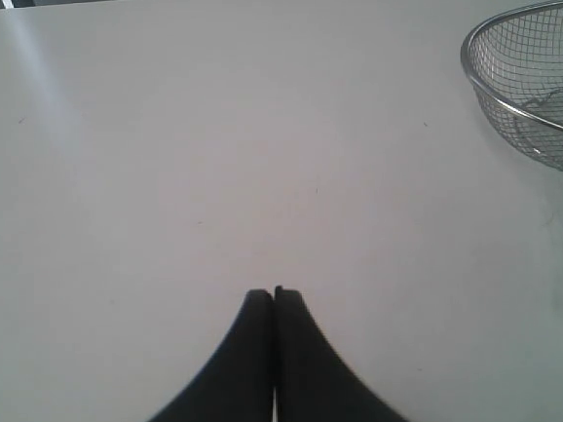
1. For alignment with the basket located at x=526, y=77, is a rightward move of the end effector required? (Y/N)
Y.
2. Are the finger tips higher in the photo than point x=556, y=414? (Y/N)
Y.
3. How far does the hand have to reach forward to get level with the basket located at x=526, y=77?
~13.5 inches.
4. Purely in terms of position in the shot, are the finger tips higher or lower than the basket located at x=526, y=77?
Lower.
